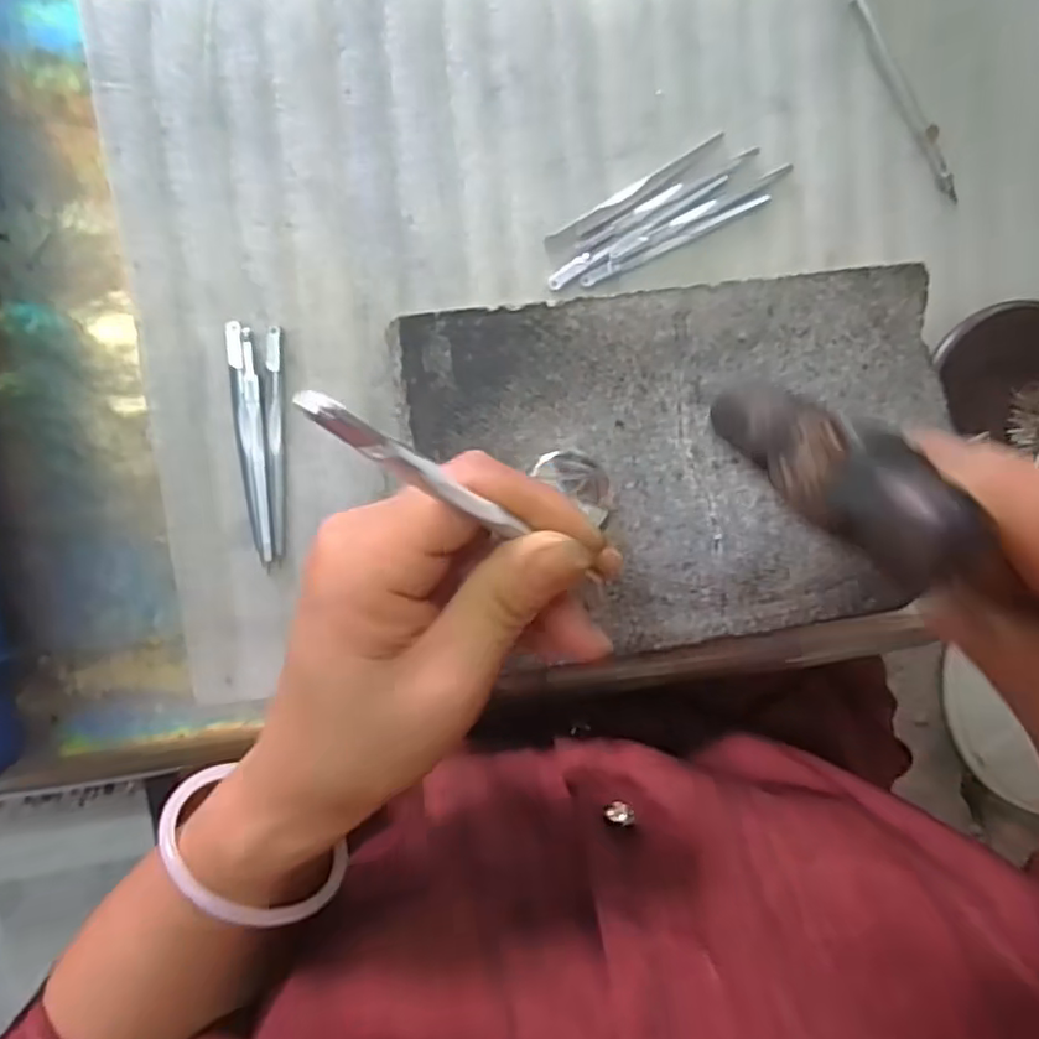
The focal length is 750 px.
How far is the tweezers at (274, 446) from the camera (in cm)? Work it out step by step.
Opposite edges: (274, 327), (279, 565)
Actual size across the line of sight ≈ 10.9 cm
Apparent size = sqrt((279 - 274)^2 + (565 - 327)^2) = 238 px
Depth = focal length * actual size / apparent size = 750 * 10.9 / 238 = 34.3 cm
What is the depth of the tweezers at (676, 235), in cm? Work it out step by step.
Opposite edges: (579, 284), (772, 192)
Actual size across the line of sight ≈ 10.3 cm
Apparent size = sqrt((772 - 579)^2 + (284 - 192)^2) = 214 px
Depth = focal length * actual size / apparent size = 750 * 10.3 / 214 = 36.1 cm
